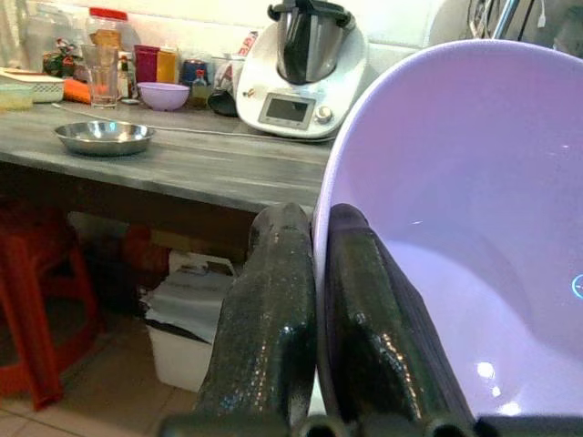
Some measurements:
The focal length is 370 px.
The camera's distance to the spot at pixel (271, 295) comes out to 60 millimetres.
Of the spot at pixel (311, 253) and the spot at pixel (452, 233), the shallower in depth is the spot at pixel (311, 253).
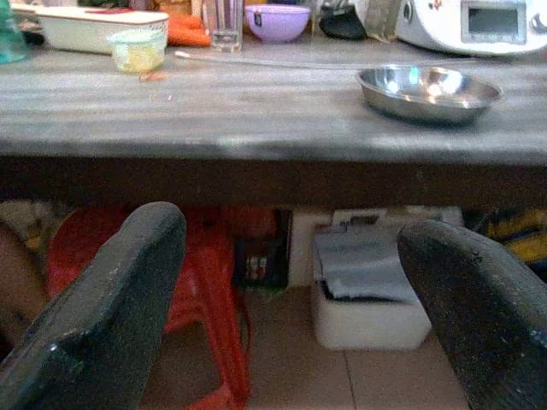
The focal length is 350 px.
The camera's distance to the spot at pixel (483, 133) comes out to 347 millimetres.
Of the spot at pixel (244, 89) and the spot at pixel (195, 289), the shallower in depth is the spot at pixel (244, 89).
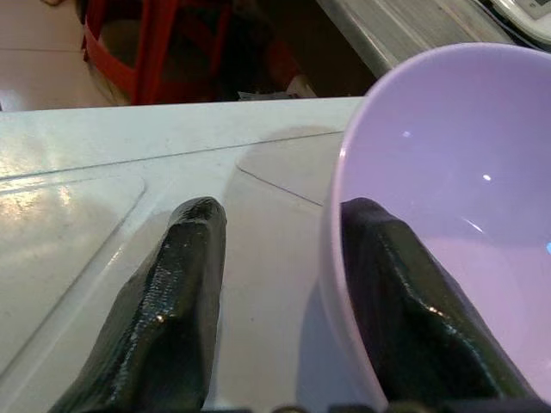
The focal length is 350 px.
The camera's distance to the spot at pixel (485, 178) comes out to 140 millimetres.
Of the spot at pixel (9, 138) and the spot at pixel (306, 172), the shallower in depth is the spot at pixel (9, 138).
